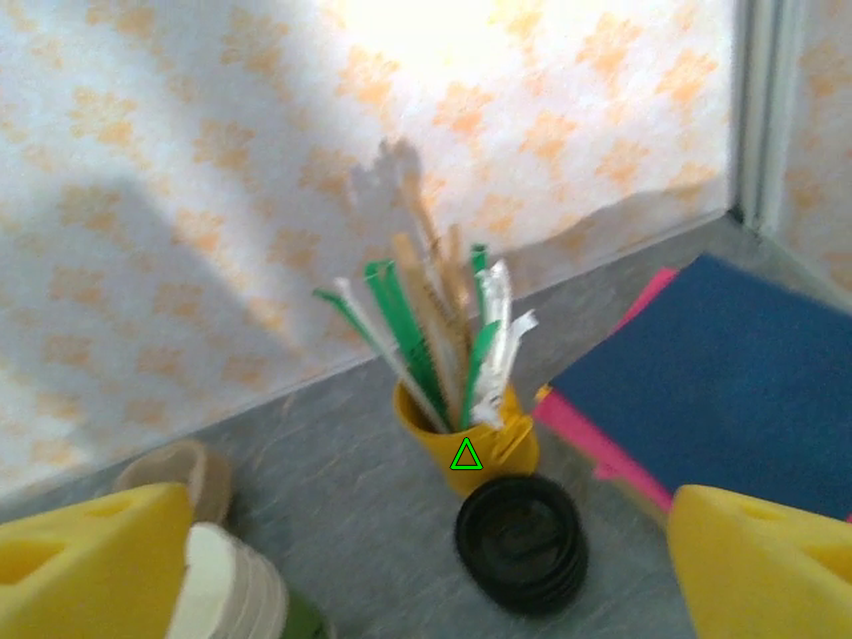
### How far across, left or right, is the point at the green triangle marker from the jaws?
Right by 2.6 centimeters.

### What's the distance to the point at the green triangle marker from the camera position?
39.5 centimeters.

